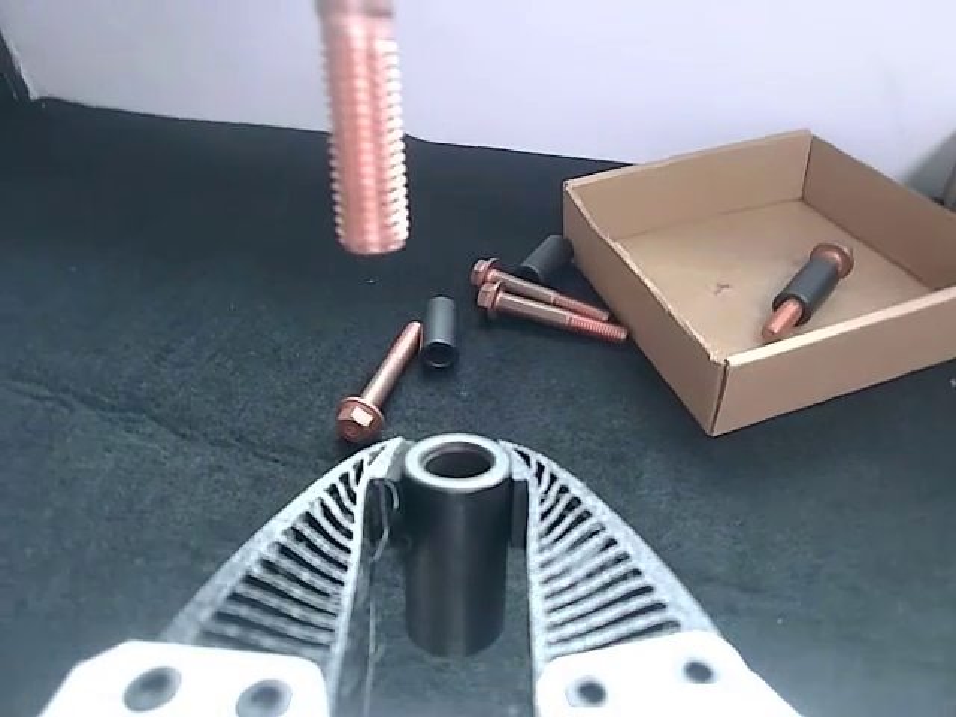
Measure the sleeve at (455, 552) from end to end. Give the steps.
Real size ≈ 4.2 cm
Endpoints: (455, 433), (455, 656)
Size in pixels = 656 − 433 = 223 px
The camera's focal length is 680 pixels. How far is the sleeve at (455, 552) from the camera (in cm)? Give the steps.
Distance from the camera = focal length × real size ÷ size in pixels = 680 × 4.2 ÷ 223 = 12.8 cm
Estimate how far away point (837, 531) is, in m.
0.242
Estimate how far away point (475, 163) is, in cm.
47.0
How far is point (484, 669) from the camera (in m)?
0.218
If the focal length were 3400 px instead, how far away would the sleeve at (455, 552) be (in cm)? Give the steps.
Distance from the camera = focal length × real size ÷ size in pixels = 3400 × 4.2 ÷ 223 = 64.0 cm
